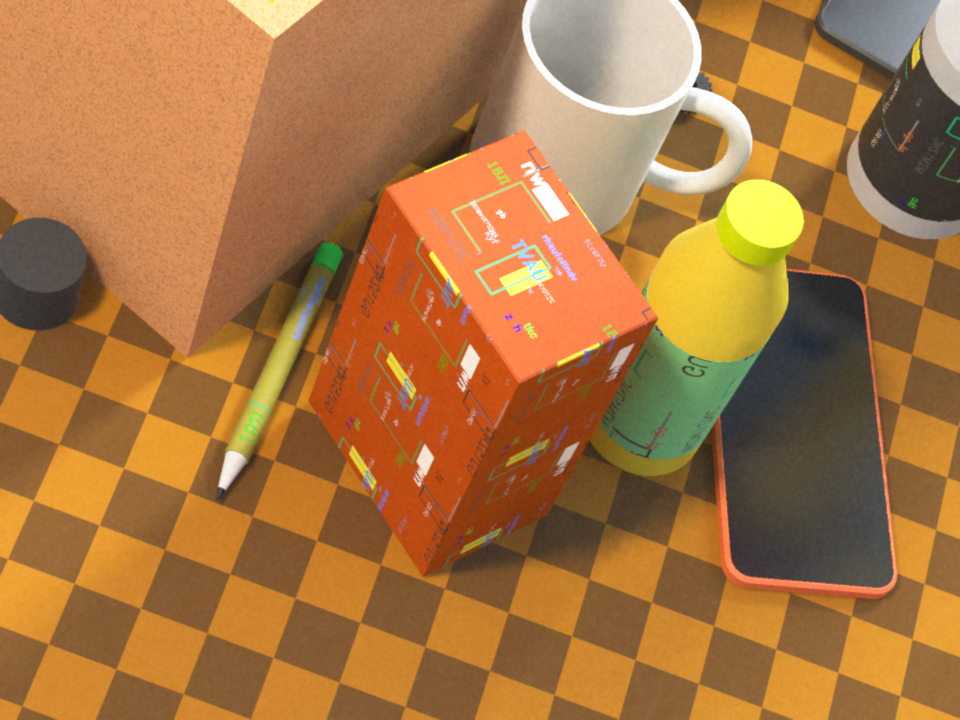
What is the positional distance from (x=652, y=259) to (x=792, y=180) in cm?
8.7

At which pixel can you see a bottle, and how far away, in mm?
[702, 329], 995 mm

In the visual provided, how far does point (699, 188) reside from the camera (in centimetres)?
113.5

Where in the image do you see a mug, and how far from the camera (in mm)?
(611, 73), 1151 mm

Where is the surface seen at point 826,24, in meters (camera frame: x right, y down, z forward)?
(0.164, -0.159, 1.231)

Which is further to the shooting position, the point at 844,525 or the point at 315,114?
the point at 844,525

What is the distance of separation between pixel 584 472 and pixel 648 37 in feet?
0.628

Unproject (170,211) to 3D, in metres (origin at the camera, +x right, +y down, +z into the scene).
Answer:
(-0.120, -0.057, 1.004)

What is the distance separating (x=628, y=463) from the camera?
42.76 inches

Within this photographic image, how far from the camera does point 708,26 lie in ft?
4.016

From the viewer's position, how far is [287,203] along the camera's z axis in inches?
40.70

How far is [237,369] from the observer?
1.072m

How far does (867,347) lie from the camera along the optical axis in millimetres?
1142

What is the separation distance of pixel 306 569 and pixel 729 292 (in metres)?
0.203

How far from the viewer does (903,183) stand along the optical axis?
116.3 cm

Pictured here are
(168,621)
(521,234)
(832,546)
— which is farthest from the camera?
(832,546)

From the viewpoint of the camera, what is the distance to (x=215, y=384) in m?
1.067

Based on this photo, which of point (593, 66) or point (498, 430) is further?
point (593, 66)

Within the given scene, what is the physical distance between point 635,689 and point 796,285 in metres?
0.212
